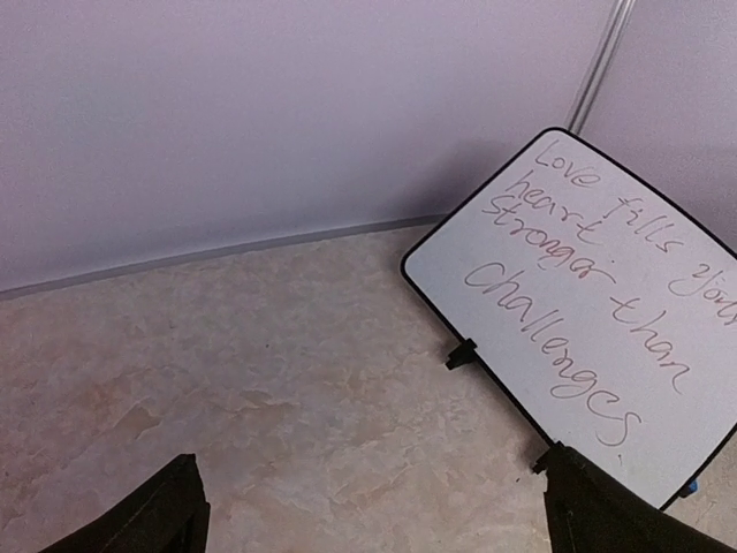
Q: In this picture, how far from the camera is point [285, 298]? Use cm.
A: Around 45.4 centimetres
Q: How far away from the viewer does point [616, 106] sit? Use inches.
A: Around 26.5 inches
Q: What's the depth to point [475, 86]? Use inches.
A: Around 22.1 inches
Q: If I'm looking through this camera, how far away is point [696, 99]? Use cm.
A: Around 52.6 centimetres
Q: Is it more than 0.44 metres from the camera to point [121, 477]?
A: No
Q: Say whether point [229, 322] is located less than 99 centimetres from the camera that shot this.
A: Yes
